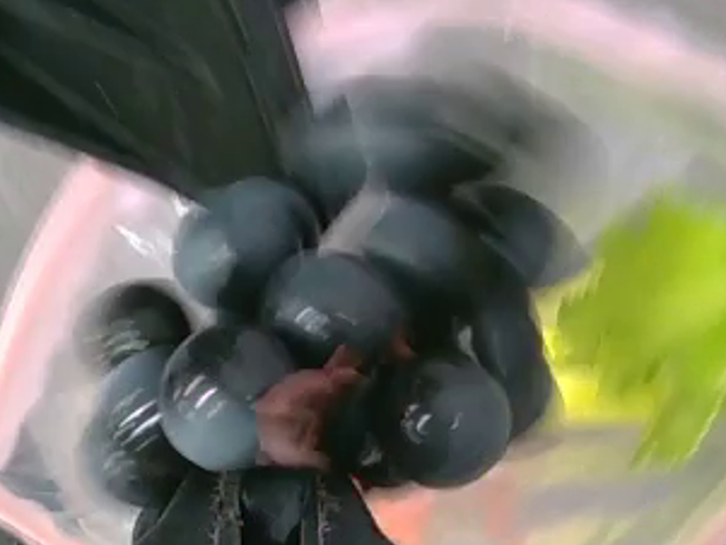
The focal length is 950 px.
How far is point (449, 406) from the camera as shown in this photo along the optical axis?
122 mm

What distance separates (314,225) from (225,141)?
0.020 m

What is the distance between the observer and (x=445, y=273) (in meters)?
0.134

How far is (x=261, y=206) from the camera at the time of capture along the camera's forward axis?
151 millimetres

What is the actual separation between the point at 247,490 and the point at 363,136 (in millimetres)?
61

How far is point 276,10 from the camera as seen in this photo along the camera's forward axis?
0.470 ft

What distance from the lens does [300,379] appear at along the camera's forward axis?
11.9cm

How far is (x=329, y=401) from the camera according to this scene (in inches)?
4.74

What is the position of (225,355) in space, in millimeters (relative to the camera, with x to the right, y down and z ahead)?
(-17, 10, 115)

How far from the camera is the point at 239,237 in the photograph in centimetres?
14.3

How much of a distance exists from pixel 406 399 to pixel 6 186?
0.525m

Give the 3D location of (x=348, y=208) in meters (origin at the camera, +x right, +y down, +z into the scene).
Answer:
(-0.003, -0.010, 0.151)

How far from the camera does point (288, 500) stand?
0.378 ft

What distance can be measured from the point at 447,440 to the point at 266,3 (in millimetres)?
68

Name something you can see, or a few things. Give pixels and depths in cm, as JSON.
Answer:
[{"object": "dark grapes", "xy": [331, 329], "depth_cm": 12.3}]
